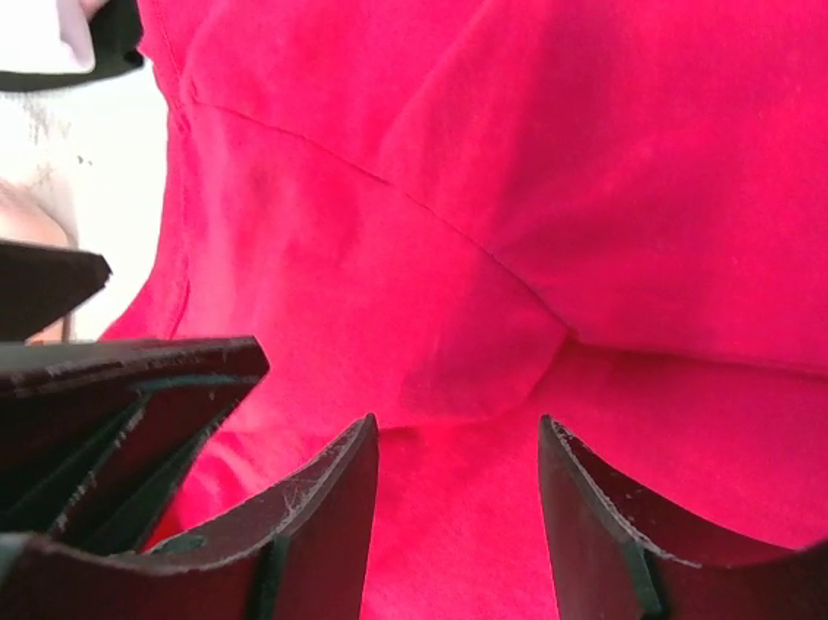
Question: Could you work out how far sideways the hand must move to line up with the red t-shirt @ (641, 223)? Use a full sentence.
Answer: The left/right gap between the gripper fingers and the red t-shirt @ (641, 223) measures 1.7 inches right.

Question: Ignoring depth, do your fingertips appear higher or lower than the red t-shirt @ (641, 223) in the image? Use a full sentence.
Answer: In the image, the fingertips appear lower than the red t-shirt @ (641, 223).

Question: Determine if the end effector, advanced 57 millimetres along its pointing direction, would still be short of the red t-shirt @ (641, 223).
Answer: no

